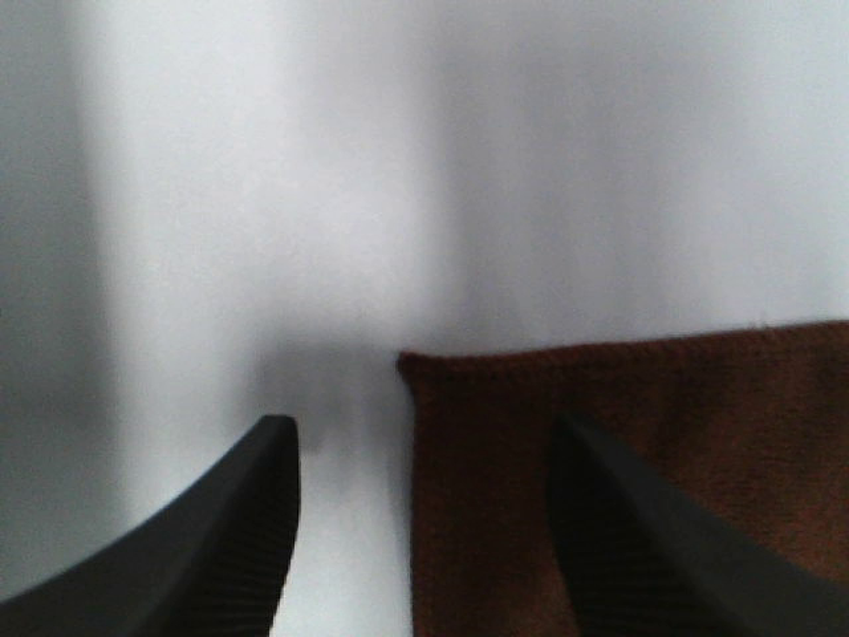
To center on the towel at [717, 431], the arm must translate right.
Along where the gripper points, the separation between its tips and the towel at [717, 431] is 12 millimetres.
